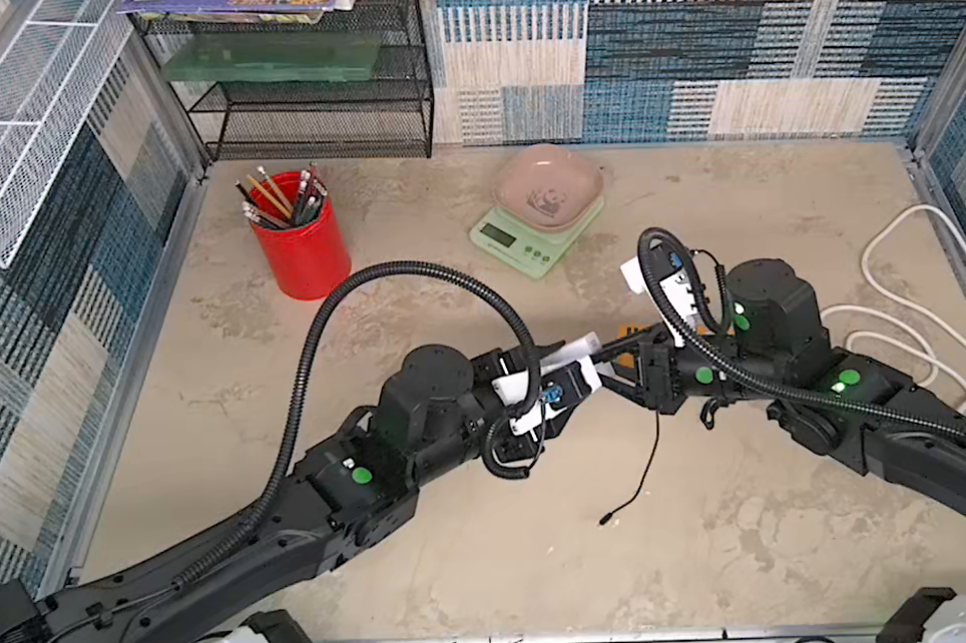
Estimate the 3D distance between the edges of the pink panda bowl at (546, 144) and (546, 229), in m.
0.135
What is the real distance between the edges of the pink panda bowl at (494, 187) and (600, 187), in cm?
15.7
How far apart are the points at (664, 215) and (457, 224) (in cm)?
31.3
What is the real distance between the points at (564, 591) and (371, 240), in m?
0.549
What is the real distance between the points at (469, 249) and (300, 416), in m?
0.542
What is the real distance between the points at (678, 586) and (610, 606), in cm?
7.7
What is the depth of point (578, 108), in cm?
122.3
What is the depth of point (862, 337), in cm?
100.2
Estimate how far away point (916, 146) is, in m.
1.251
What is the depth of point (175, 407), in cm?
96.6
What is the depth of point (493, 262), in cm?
107.7
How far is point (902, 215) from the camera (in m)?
1.133
